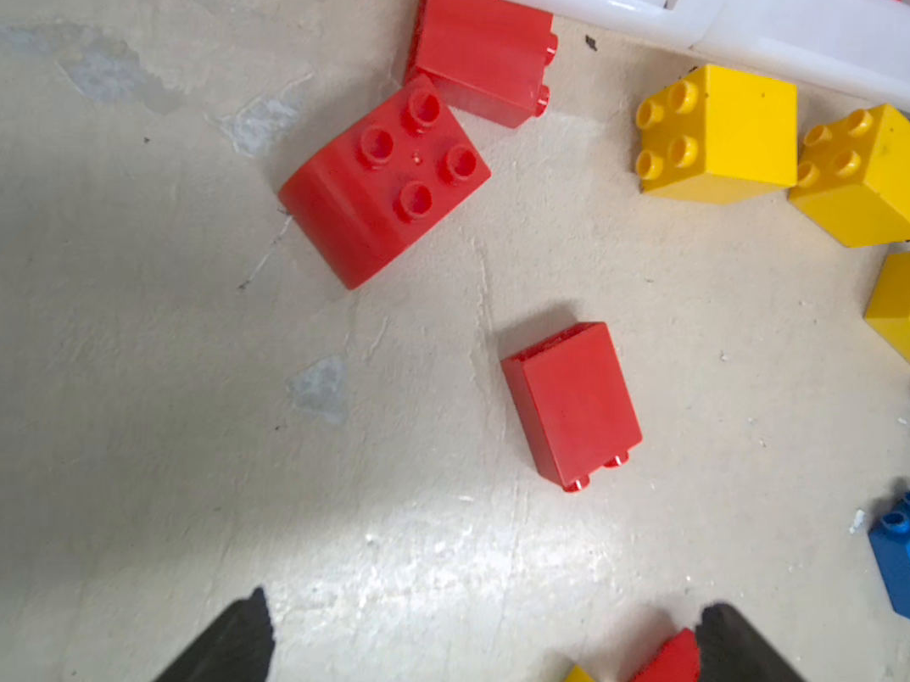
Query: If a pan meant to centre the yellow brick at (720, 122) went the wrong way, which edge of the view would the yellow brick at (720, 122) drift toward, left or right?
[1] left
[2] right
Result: 2
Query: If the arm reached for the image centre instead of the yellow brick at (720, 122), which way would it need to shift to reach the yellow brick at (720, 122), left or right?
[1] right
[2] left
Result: 1
